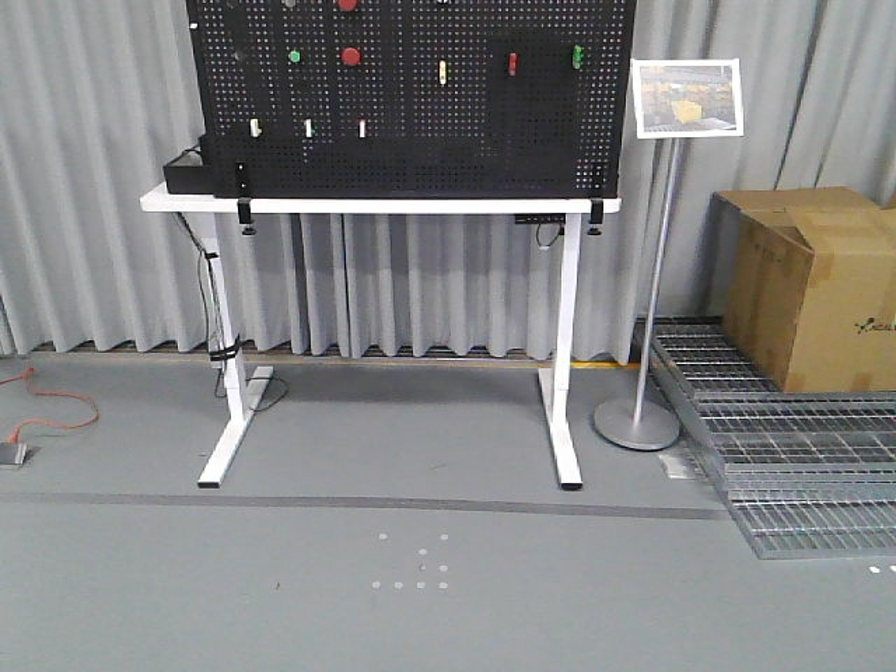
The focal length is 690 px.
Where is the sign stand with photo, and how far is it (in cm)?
(674, 100), 183.9 cm
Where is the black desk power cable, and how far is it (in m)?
(226, 346), 2.150 m
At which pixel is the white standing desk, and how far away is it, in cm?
(238, 385), 222.9 cm
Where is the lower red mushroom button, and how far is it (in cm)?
(350, 56), 154.3 cm
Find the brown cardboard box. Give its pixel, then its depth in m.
(805, 277), 1.934 m
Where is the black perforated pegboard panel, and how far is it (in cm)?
(319, 98), 157.7 cm
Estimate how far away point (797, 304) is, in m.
1.962
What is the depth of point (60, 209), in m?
2.524
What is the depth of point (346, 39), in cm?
154.9
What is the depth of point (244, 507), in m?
1.941
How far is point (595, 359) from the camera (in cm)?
265.1
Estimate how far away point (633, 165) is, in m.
2.361
